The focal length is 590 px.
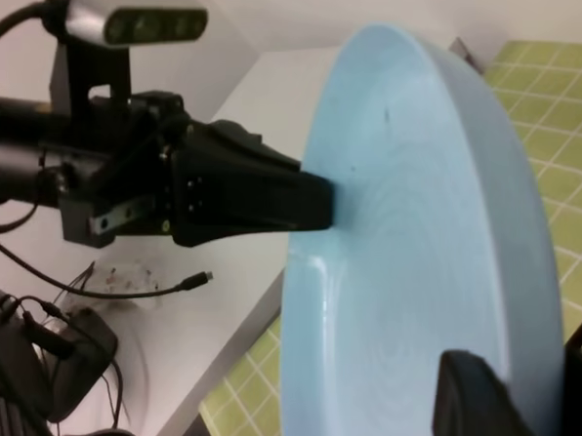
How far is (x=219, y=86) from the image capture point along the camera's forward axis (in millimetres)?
1123

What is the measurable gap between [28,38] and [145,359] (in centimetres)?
52.8

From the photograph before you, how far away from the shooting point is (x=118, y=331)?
83.5 centimetres

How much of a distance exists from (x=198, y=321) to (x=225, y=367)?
0.09 m

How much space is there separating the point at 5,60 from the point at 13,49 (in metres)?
0.02

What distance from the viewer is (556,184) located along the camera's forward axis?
1.636ft

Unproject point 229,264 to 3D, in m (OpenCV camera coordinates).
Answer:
(-0.078, 0.060, 0.751)

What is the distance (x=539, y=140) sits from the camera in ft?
1.77

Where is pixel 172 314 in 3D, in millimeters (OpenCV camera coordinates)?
(-155, 126, 769)

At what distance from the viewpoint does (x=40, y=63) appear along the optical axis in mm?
931

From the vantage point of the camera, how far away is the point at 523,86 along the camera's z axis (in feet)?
1.95

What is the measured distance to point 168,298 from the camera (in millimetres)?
798

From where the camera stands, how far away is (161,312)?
2.589 ft

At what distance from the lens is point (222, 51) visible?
1.10 m

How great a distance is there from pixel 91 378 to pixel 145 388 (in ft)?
0.38

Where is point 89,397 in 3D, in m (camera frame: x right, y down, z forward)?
(-0.269, 0.240, 0.783)
